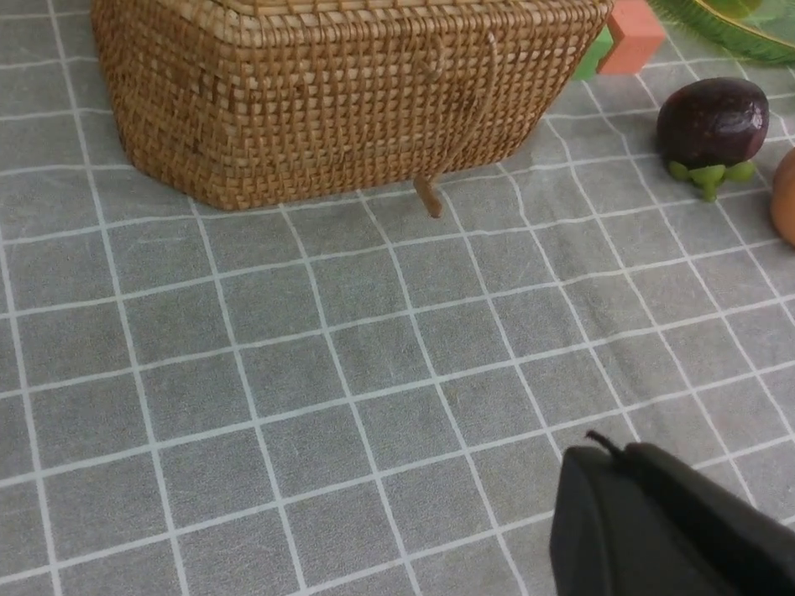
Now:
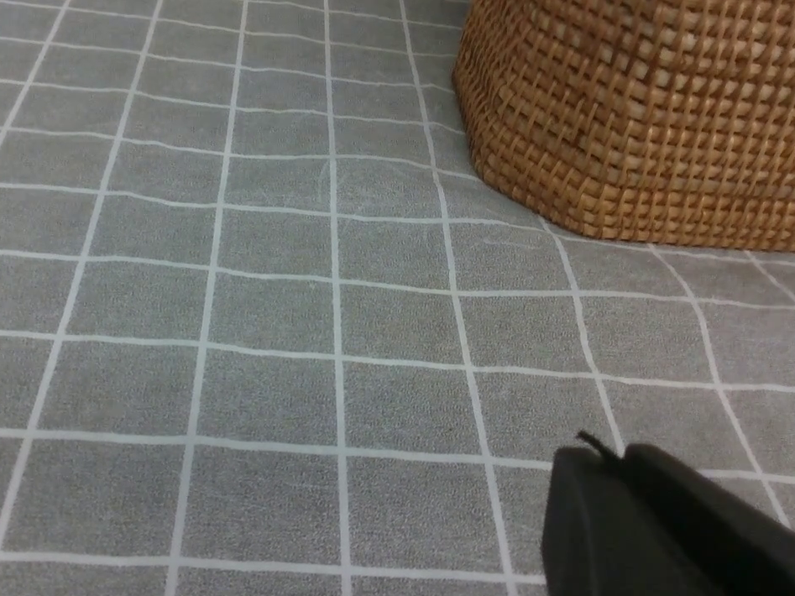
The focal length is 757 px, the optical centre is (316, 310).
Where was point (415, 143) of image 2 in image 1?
[66, 139]
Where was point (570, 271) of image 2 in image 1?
[211, 256]
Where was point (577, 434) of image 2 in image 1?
[219, 404]
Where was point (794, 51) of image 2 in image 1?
[339, 72]
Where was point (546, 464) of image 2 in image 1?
[198, 435]
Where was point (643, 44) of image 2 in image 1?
[219, 84]
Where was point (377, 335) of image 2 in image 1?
[56, 360]
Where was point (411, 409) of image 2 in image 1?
[91, 421]
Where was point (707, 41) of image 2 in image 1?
[266, 80]
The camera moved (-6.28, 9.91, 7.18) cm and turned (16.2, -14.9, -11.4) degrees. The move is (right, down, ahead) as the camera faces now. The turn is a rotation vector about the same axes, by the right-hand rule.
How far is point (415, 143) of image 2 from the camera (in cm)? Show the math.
In image 1: (66, 139)
Lens distortion: small
Without the rotation = (66, 139) rotated by (-16.2, 14.9, 11.4) degrees = (290, 335)
Disparity in y = 335 − 143 = 192 px
Pixels from centre = 335 − 310 = 25 px
Depth = (focal length × move down − pixels from centre × move ahead) ÷ disparity = (757 × 9.91 − 25 × 7.18) ÷ 192 = (7501.87 − 179.5) ÷ 192 = 7322.37 ÷ 192 = 38.1 cm
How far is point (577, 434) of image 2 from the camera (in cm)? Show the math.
In image 1: (219, 404)
Lens distortion: small
Without the rotation = (219, 404) rotated by (-16.2, 14.9, 11.4) degrees = (376, 632)
Disparity in x = 376 − 577 = -201 px
Pixels from centre = 376 − 316 = 60 px
Depth = (focal length × move right − pixels from centre × move ahead) ÷ disparity = (757 × (-6.28) − 60 × 7.18) ÷ (-201) = (-4753.96 − 430.8) ÷ (-201) = -5184.76 ÷ (-201) = 25.8 cm
